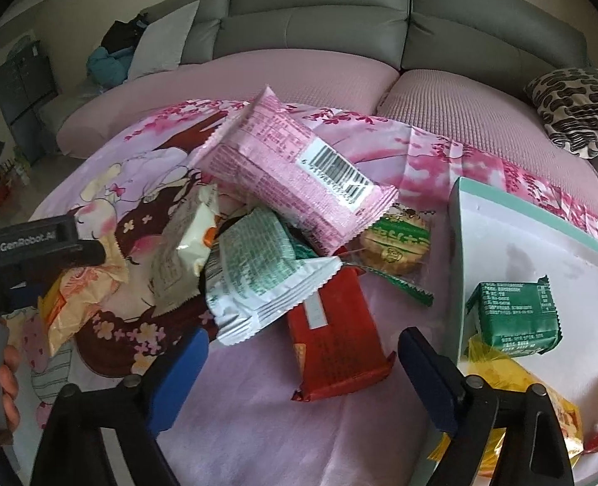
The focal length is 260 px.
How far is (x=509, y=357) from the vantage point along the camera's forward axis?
105mm

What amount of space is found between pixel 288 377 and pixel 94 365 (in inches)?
5.58

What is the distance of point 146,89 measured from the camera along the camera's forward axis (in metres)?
0.665

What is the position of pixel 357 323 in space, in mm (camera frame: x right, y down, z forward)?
(28, 39, 118)

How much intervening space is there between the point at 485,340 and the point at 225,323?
5.36 inches

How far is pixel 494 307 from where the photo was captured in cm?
10.6

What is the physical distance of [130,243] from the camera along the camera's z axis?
193 mm

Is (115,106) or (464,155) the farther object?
(115,106)

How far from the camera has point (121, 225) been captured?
0.675ft

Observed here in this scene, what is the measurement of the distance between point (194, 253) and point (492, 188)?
0.227m

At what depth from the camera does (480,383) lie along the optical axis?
59 millimetres

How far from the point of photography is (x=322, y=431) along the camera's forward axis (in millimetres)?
103

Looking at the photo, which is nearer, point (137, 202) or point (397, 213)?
point (397, 213)

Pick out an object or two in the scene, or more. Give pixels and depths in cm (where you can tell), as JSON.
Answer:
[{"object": "sofa", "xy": [317, 16]}, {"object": "pink packet", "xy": [296, 170], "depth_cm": 12.6}, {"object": "white tray floor", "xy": [546, 254]}]

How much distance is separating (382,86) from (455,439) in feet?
2.229

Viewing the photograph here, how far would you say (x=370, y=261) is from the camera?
5.92 inches

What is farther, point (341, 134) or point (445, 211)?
point (341, 134)

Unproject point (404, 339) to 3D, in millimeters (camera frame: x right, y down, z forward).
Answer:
(46, 42, 99)
